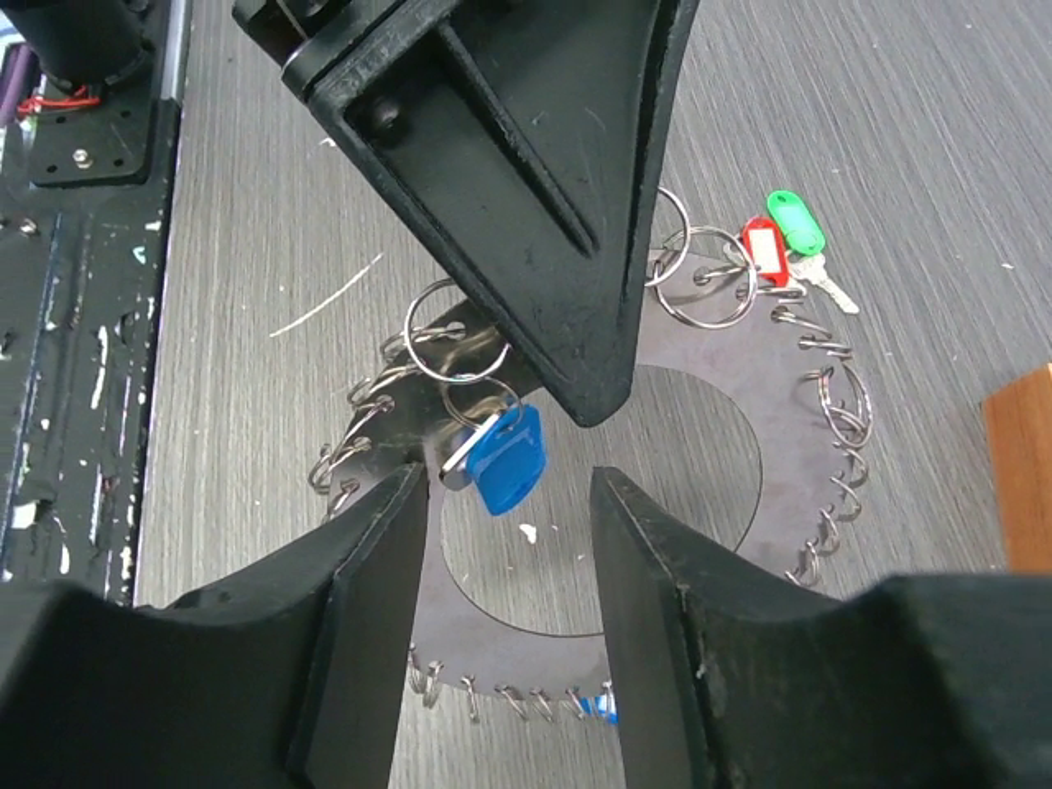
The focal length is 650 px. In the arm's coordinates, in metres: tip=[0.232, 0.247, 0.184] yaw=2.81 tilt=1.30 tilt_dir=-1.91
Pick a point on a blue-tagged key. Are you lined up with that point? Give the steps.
Blue-tagged key: at (505, 461)
Spot straight below the gripper: (507, 479)
Gap right in the picture ≈ -0.002 m
Gap up in the picture ≈ 0.002 m
Picture right, in the arm's axes = (cos(yaw), sin(yaw)) = (cos(2.81), sin(2.81)) = (-0.946, 0.326)
Picture up, in the arm's axes = (-sin(yaw), cos(yaw)) = (-0.326, -0.946)
Move = gap right · picture right + gap up · picture up = -0.002 · (-0.946, 0.326) + 0.002 · (-0.326, -0.946) = (0.001, -0.003) m
New position = tip + move = (0.232, 0.247) + (0.001, -0.003) = (0.233, 0.244) m
Distance to move = √(0.001² + (-0.003)²) = 0.003 m
Lined up (within 0.02 m)? 0.003 < 0.02, so yes
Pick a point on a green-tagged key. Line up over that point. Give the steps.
Green-tagged key: at (786, 209)
Spot straight below the gripper: (507, 479)
Gap right in the picture ≈ 0.170 m
Gap up in the picture ≈ 0.220 m
Picture right, in the arm's axes = (cos(yaw), sin(yaw)) = (cos(2.81), sin(2.81)) = (-0.946, 0.326)
Picture up, in the arm's axes = (-sin(yaw), cos(yaw)) = (-0.326, -0.946)
Move = gap right · picture right + gap up · picture up = 0.170 · (-0.946, 0.326) + 0.220 · (-0.326, -0.946) = (-0.233, -0.153) m
New position = tip + move = (0.232, 0.247) + (-0.233, -0.153) = (-0.001, 0.094) m
Distance to move = √((-0.233)² + (-0.153)²) = 0.279 m
Lined up before the move (within 0.02 m)? 0.279 ≥ 0.02, so no
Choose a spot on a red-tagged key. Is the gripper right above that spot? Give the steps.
Red-tagged key: at (761, 237)
Spot straight below the gripper: (507, 479)
Gap right in the picture ≈ 0.151 m
Gap up in the picture ≈ 0.198 m
Picture right, in the arm's axes = (cos(yaw), sin(yaw)) = (cos(2.81), sin(2.81)) = (-0.946, 0.326)
Picture up, in the arm's axes = (-sin(yaw), cos(yaw)) = (-0.326, -0.946)
Move = gap right · picture right + gap up · picture up = 0.151 · (-0.946, 0.326) + 0.198 · (-0.326, -0.946) = (-0.207, -0.138) m
New position = tip + move = (0.232, 0.247) + (-0.207, -0.138) = (0.025, 0.109) m
Distance to move = √((-0.207)² + (-0.138)²) = 0.249 m
Lined up (within 0.02 m)? 0.249 ≥ 0.02, so no
